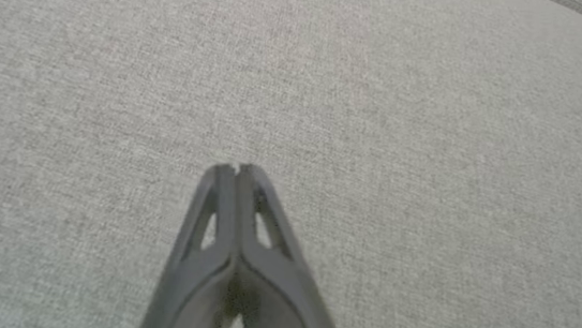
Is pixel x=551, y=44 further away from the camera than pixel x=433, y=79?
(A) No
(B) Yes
(B) Yes

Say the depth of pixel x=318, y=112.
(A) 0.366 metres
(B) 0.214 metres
(B) 0.214 metres

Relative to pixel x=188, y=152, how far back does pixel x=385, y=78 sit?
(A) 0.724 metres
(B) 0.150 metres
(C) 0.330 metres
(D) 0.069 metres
(D) 0.069 metres

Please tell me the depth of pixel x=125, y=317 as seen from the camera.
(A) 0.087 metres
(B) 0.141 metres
(B) 0.141 metres

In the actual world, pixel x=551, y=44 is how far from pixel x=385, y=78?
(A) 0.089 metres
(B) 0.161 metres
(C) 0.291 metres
(B) 0.161 metres

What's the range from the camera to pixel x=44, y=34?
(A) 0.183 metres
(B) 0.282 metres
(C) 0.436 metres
(A) 0.183 metres

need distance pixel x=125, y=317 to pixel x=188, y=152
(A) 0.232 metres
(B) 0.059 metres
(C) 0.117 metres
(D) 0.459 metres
(B) 0.059 metres

